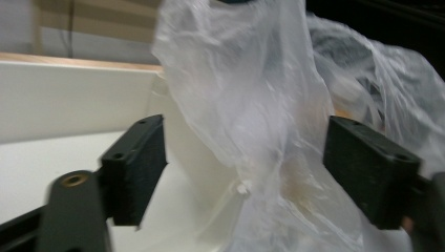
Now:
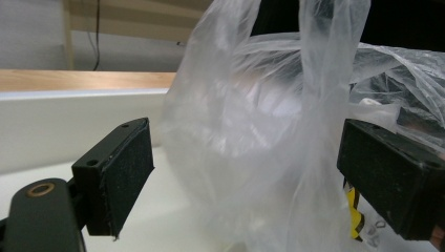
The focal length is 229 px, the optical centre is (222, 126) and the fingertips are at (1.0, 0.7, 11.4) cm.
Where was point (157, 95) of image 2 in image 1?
[147, 74]
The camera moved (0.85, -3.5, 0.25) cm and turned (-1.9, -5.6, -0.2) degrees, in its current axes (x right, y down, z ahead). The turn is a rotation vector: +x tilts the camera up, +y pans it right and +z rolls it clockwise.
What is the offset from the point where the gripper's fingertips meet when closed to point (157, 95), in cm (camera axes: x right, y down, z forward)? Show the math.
Same point in image 1: (147, 74)
Lens distortion: small
Corrected for the turn = (147, 74) rotated by (1.9, 5.6, 0.2) degrees = (171, 67)
Shift in y = 67 − 95 = -28 px
Pixels from centre = 67 − 126 = -59 px
Depth = (focal length × move down − pixels from centre × move ahead) ÷ shift = (229 × (-3.5) − (-59) × 0.25) ÷ (-28) = (-801.5 − (-14.75)) ÷ (-28) = -786.75 ÷ (-28) = 28.1 cm
Right of the camera = (x − centre x) × depth ÷ focal length = (157 − 222) × 28.1 ÷ 229 = -8.0 cm
Down from the camera = (y − centre y) × depth ÷ focal length = (95 − 126) × 28.1 ÷ 229 = -3.8 cm
Offset = (right, down, depth) − fingertips = (-8.0, -3.8, 28.1) − (1.0, 0.7, 11.4) = (-9.0, -4.5, 16.7) cm
Between the fingers? no
